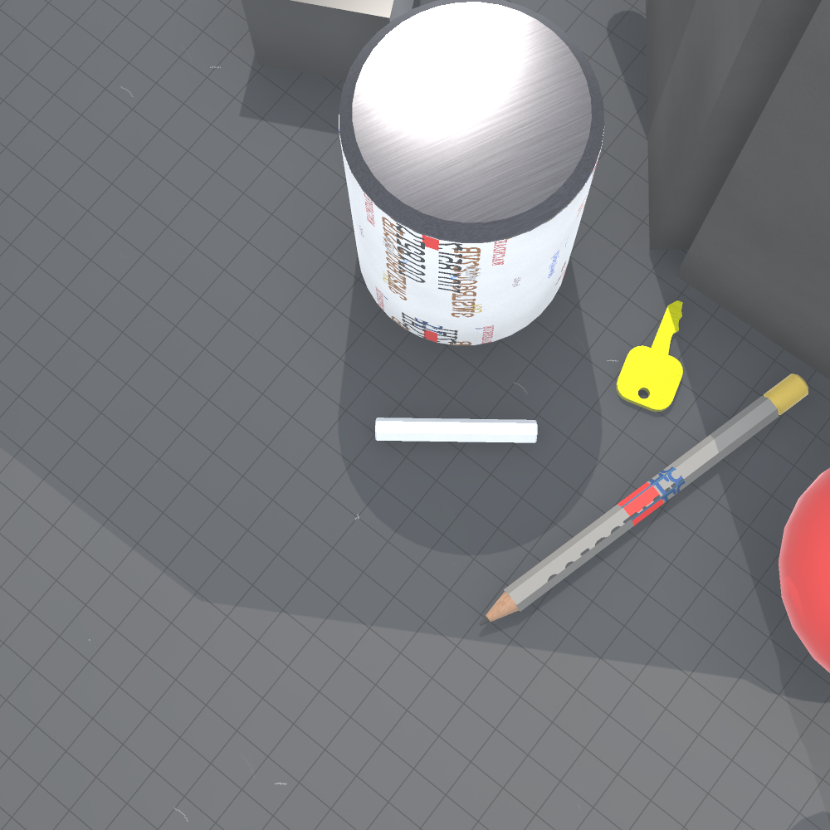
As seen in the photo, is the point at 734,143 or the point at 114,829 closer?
the point at 734,143

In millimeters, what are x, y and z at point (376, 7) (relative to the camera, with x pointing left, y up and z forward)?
(13, 134, 448)

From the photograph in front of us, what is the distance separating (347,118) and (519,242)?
5.9 centimetres

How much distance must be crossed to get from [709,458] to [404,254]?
0.13 m

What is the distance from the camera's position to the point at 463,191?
14.55 inches

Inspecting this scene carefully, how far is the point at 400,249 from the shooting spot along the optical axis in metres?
0.39

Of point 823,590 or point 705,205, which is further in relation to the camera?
point 705,205

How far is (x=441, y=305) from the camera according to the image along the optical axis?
1.406ft

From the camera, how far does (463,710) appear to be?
44.6 cm

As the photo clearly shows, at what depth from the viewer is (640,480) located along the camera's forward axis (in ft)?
1.52

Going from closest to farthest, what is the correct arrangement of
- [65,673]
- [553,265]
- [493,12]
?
1. [493,12]
2. [553,265]
3. [65,673]

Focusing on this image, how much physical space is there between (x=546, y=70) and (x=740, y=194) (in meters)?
0.07

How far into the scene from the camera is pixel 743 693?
446 mm

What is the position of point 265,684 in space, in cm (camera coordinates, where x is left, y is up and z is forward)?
(4.9, -8.9, 44.9)

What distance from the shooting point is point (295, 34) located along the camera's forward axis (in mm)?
471

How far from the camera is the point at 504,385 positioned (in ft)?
1.54

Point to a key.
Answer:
(653, 367)

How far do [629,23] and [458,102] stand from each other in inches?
6.05
